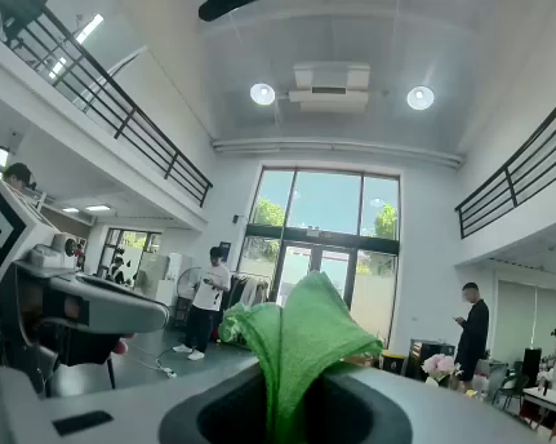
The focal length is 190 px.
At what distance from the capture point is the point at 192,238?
14.413 feet

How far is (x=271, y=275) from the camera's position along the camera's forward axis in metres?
3.850

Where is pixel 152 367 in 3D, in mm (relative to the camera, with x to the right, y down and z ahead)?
(-1476, 1567, 1626)

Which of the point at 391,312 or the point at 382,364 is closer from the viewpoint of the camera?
the point at 382,364

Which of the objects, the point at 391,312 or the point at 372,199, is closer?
the point at 391,312

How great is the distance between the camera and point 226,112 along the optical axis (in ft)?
15.446

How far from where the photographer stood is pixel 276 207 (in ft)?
14.661

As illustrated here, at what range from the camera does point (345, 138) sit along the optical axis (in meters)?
4.085

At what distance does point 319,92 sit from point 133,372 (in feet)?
15.101

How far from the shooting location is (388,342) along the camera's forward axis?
2747mm

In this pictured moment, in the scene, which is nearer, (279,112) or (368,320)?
(368,320)

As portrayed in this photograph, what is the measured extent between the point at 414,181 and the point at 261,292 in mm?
3971

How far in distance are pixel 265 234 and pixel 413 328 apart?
346.3 cm

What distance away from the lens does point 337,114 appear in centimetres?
427.7

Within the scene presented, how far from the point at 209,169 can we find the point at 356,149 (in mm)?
3485

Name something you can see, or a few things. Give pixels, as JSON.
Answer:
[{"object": "cloth", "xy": [299, 315]}]

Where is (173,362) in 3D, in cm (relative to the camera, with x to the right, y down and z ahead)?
(-136.4, 168.9, 190.0)

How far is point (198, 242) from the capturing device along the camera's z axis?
4316 millimetres
